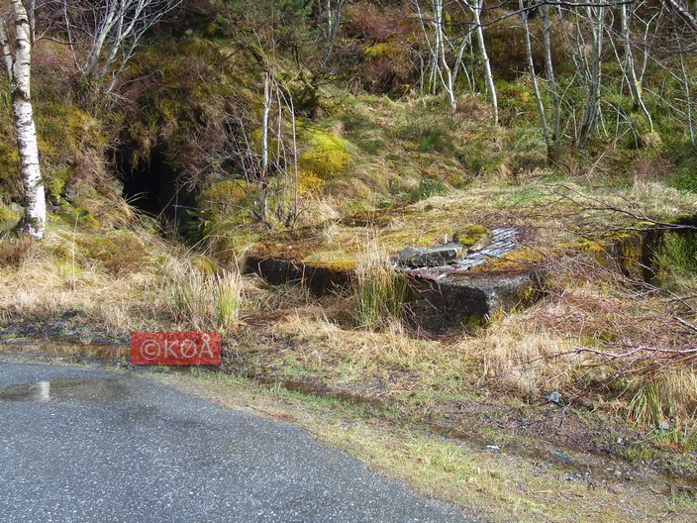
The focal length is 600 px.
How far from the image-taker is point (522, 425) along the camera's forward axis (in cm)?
362

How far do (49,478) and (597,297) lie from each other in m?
4.04

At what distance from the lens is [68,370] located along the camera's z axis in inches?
178

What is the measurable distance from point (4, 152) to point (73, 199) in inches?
46.4

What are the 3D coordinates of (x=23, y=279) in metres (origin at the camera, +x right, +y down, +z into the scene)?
(-3.65, 0.21, 6.73)

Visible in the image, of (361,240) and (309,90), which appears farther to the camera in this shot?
(309,90)

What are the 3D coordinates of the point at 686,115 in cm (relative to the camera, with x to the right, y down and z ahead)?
(684, -296, 1214)

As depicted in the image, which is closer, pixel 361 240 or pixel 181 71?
pixel 361 240

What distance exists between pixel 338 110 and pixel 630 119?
20.5ft

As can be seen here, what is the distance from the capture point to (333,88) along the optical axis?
14.8 m

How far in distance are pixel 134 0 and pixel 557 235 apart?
9.06m

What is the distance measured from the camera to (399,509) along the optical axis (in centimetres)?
260

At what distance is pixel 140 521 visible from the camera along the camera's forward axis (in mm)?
2463

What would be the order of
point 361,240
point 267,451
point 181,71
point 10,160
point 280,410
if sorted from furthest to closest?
point 181,71, point 10,160, point 361,240, point 280,410, point 267,451

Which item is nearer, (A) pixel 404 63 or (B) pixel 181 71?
(B) pixel 181 71

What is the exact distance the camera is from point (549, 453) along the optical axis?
331cm

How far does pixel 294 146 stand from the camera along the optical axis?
8.63m

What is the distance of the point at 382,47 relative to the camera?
16672 mm

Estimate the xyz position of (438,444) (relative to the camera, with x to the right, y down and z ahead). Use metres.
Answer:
(0.50, 1.02, 3.33)

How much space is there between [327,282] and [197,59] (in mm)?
7635

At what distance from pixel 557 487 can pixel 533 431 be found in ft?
2.25

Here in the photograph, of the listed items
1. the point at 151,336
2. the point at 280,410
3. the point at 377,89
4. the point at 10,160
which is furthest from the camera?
the point at 377,89

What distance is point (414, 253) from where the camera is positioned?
5.95 metres
